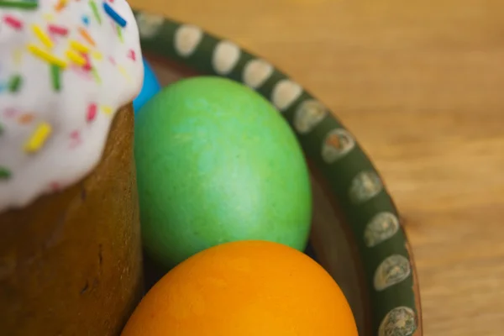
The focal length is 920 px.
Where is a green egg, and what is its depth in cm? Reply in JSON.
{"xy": [217, 170], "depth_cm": 22.9}
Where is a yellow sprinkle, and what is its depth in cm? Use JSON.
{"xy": [46, 56], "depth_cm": 16.8}
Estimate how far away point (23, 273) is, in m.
0.177
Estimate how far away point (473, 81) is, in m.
0.344
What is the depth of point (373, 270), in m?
0.238
